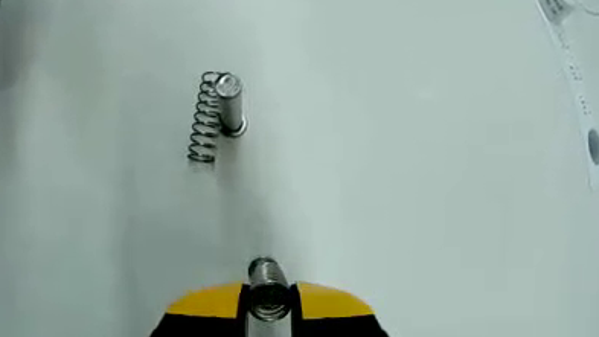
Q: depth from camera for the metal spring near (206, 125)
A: 7.3 inches.
